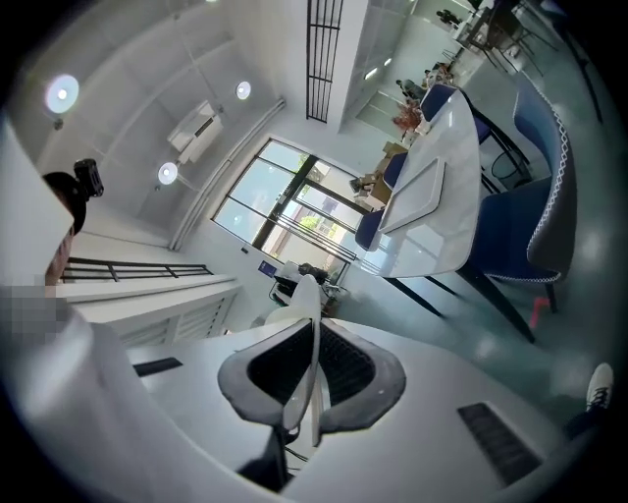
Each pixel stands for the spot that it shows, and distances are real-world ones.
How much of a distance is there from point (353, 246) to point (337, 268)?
82.7 centimetres

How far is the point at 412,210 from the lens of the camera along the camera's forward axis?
525 mm

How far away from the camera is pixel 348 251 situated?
4164mm

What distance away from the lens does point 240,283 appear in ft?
12.457

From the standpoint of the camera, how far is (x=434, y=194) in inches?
15.34

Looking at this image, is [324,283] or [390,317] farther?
[324,283]

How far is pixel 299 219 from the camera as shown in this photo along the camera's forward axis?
14.176 feet

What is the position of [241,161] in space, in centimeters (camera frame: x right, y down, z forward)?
(-233.2, -269.1, 400.9)

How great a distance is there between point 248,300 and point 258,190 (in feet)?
10.831

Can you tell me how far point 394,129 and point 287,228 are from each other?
5326 millimetres

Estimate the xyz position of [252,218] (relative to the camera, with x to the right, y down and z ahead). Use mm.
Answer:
(-1904, -860, 4216)

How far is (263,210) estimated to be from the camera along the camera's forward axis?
4.263 meters

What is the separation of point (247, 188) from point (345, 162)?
10.462 feet

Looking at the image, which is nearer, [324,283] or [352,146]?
[324,283]

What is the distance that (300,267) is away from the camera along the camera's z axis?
3417 millimetres

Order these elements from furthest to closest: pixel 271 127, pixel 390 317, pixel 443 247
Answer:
pixel 271 127 → pixel 390 317 → pixel 443 247

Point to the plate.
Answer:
(308,301)

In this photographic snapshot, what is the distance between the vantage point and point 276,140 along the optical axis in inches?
177.16
